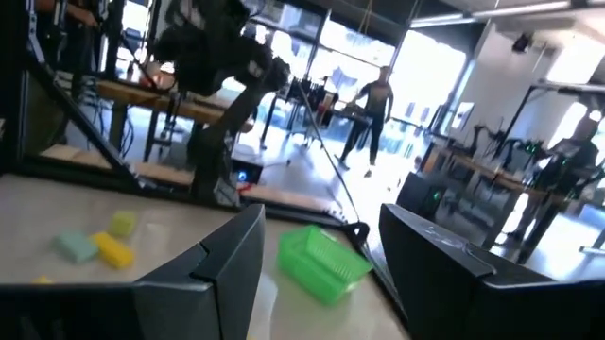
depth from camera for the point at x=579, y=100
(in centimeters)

Roughly 319.7 cm.

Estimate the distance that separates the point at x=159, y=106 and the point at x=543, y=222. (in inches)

Straight line: 145.7 in.

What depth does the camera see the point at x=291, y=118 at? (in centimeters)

Roughly 451.0 cm from the viewpoint.

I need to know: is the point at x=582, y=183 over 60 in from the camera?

yes

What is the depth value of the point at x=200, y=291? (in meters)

Estimated at 0.054 m.

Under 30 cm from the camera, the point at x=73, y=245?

no

